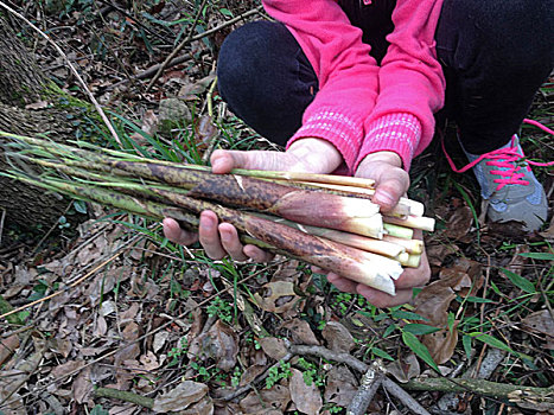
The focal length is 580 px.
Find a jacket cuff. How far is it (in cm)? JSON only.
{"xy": [333, 132], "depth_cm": 72.8}
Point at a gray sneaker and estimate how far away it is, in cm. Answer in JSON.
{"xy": [510, 186], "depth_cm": 85.6}
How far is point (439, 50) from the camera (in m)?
0.791
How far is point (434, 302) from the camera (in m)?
0.804
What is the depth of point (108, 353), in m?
0.891
